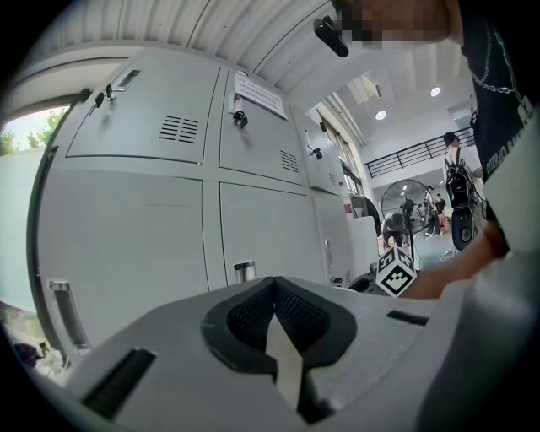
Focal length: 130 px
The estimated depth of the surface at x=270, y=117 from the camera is 359 mm.
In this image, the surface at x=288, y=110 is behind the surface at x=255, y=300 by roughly 373 mm.
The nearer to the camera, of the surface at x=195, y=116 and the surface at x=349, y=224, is the surface at x=195, y=116.
